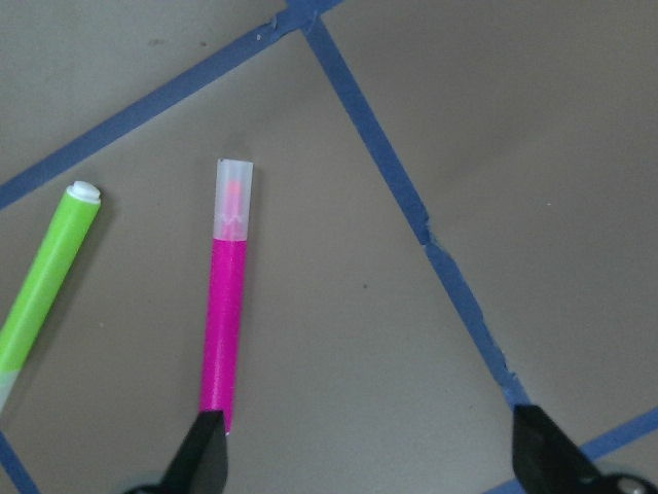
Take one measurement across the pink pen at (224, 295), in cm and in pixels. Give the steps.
True span ≈ 1.5 cm
Opposite edges: (208, 294), (241, 297)
Span in the image = √((241 - 208)² + (297 - 294)²) = 33 px
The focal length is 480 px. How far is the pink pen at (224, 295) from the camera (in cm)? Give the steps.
Depth = focal length · true span / span in the image = 480 · 1.5 / 33 = 21.8 cm
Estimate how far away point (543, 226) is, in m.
0.211
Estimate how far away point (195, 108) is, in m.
0.216
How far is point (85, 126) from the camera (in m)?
0.220
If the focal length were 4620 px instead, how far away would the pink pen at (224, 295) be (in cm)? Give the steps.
Depth = focal length · true span / span in the image = 4620 · 1.5 / 33 = 210.0 cm
